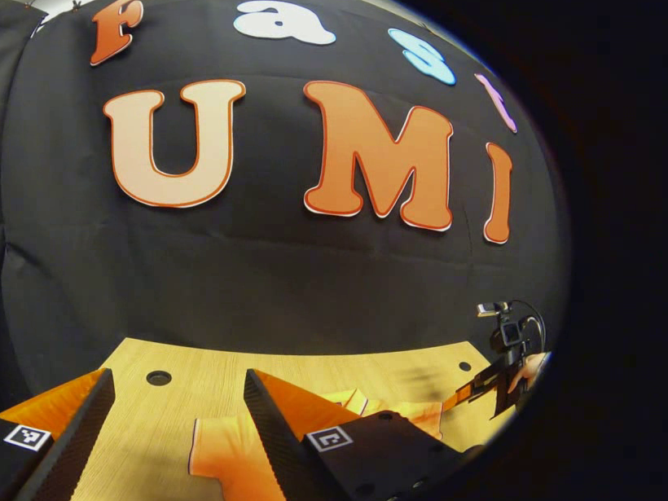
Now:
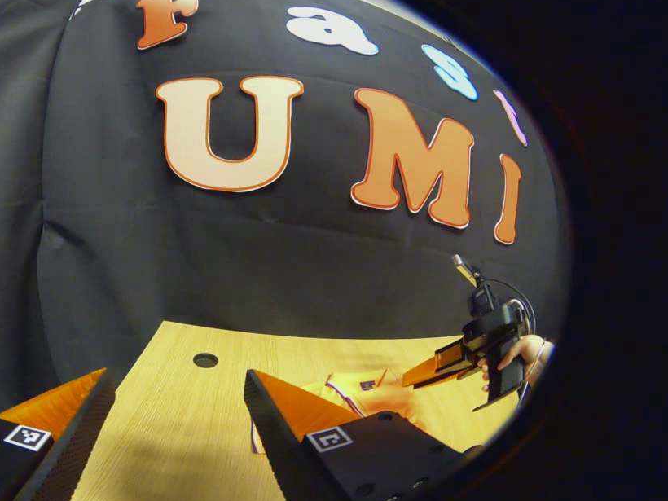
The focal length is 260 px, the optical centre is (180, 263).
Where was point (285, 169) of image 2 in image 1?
[229, 180]
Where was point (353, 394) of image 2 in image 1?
hidden
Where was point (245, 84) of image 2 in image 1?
[185, 92]
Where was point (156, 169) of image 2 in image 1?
[108, 187]
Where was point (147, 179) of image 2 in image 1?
[100, 198]
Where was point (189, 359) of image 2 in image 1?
[143, 377]
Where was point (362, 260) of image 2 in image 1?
[323, 272]
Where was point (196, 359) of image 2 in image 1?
[150, 377]
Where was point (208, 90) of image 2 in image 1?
[151, 102]
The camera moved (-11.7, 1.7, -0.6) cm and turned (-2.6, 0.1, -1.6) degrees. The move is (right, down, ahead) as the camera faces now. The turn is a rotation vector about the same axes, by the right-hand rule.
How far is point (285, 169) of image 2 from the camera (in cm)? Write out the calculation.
Same point in image 1: (229, 180)
Lens distortion: too large to triangulate
Estimated depth ≈ 48.8 cm
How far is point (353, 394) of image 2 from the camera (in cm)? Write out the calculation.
Same point in image 1: hidden, so can't triangulate
Estimated depth ≈ 39.0 cm
